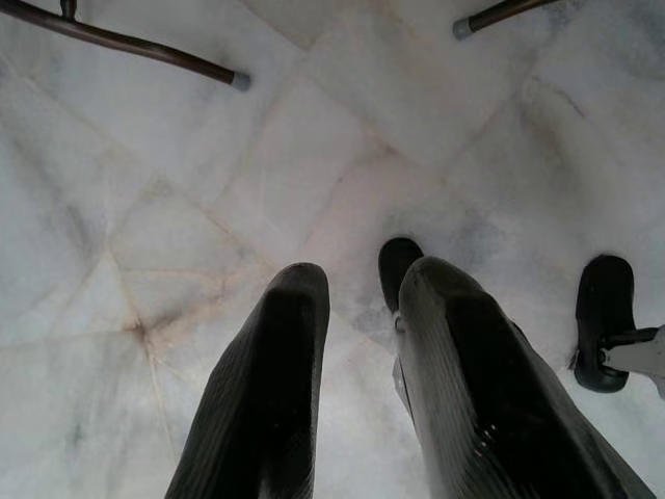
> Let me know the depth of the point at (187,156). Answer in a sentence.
From the lens, the point at (187,156) is about 66.2 cm away.
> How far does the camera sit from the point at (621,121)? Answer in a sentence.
The image puts the point at (621,121) at a depth of 60.8 cm.
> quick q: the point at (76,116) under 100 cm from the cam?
Yes.
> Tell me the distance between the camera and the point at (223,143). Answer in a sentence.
The point at (223,143) appears at a camera distance of 65.4 cm.
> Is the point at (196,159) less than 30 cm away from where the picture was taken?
No.
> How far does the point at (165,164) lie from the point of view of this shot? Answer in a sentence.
In camera coordinates, the point at (165,164) has a depth of 66.7 cm.
